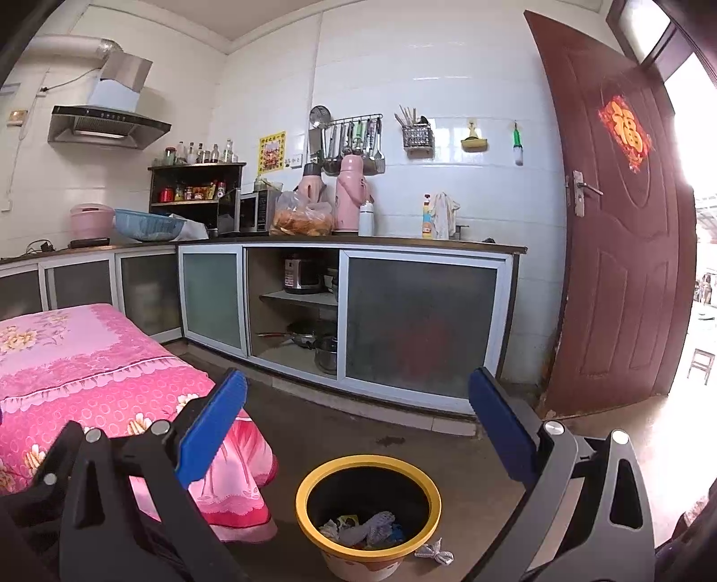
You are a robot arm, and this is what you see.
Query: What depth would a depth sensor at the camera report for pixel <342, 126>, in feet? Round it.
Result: 5 feet
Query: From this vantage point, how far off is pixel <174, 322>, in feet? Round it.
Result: 5 feet
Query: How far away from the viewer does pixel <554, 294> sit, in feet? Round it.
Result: 4 feet
